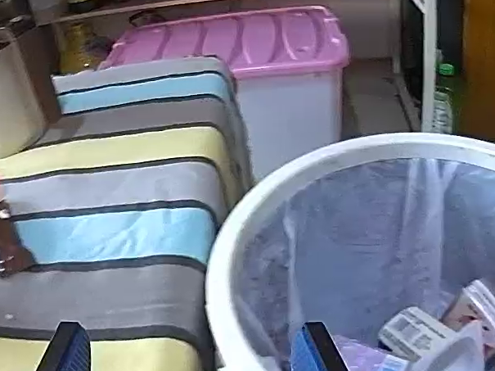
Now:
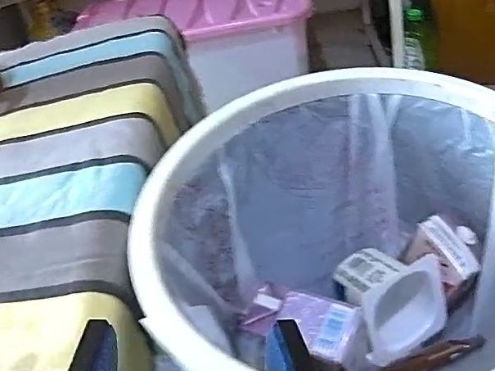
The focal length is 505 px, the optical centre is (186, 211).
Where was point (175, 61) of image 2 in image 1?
[230, 104]
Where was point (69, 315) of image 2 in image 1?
[145, 360]
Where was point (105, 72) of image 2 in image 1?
[166, 110]
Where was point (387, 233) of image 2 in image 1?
[428, 291]
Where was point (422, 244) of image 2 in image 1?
[464, 307]
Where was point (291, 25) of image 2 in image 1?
[329, 72]
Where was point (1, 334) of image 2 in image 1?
out of view
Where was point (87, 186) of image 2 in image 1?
[155, 228]
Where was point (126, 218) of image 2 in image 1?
[198, 265]
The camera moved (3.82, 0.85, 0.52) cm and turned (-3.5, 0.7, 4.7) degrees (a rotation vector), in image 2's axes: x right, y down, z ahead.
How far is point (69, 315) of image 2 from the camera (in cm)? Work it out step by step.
In image 1: (145, 360)
Lens distortion: too large to triangulate
Depth ~ 23.4 cm
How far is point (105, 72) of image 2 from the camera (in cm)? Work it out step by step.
In image 1: (166, 110)
Lens distortion: small
With the camera's turn undone = (166, 110) rotated by (3.5, -0.7, -4.7) degrees = (150, 80)
Disparity in x = 150 - 105 = 45 px
Pixels from centre = 150 - 186 = -36 px
Depth = (focal length * move right - pixels from centre * move ahead) / disparity = (505 * 3.82 - (-36) * 0.52) / 45 = (1929.1 - (-18.72)) / 45 = 1947.82 / 45 = 43.3 cm
